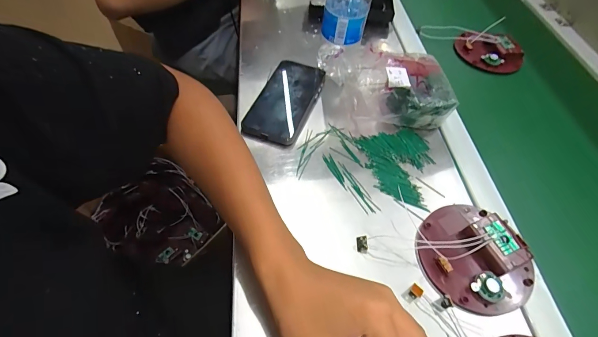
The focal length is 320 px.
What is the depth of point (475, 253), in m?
0.330
